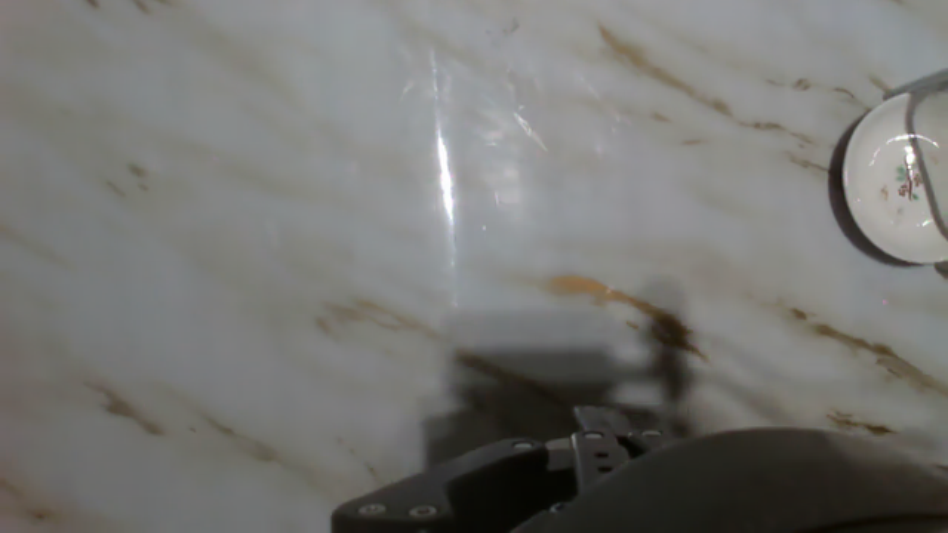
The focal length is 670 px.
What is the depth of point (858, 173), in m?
0.409
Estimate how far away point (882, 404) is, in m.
0.423
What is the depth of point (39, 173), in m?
0.403
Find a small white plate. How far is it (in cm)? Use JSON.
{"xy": [886, 199], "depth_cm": 41.3}
